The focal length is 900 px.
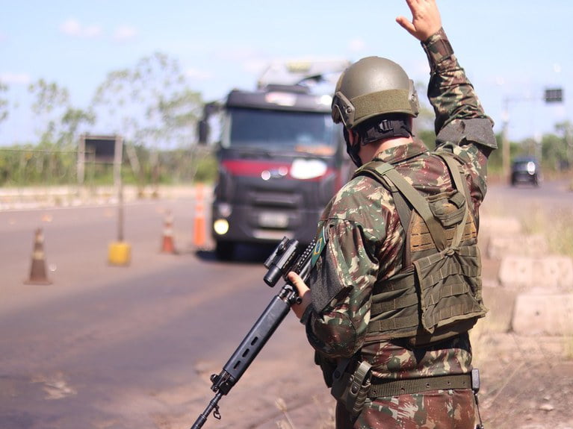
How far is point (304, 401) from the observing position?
20.5ft

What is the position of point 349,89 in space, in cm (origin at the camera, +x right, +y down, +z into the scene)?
(21, -41, 297)

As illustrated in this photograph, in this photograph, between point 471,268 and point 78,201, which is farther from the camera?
point 78,201

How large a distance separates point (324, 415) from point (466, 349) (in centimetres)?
293

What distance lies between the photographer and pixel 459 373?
2.92 m

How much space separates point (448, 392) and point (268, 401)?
354 cm

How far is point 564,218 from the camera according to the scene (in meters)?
16.2

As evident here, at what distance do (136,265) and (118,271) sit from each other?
846 mm

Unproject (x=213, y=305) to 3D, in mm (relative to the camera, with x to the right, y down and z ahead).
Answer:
(-827, 1029, 10180)

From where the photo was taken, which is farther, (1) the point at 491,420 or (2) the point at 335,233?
(1) the point at 491,420

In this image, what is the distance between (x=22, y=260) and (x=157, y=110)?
44.7 m

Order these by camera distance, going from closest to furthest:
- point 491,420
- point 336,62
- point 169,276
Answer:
point 491,420, point 169,276, point 336,62

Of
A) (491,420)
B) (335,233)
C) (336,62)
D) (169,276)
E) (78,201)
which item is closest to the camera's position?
(335,233)

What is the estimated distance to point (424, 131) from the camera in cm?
5978

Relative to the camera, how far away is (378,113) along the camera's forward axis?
285cm

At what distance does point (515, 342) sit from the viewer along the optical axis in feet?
24.1

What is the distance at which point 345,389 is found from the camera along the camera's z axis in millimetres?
2830

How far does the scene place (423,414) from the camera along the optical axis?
2810 millimetres

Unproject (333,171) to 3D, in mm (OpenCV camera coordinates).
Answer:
(737, -667, 14109)

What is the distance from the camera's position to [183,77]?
5847 centimetres

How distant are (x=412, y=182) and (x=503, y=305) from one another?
284 inches

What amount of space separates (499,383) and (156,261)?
29.7 feet

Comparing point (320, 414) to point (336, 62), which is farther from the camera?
point (336, 62)
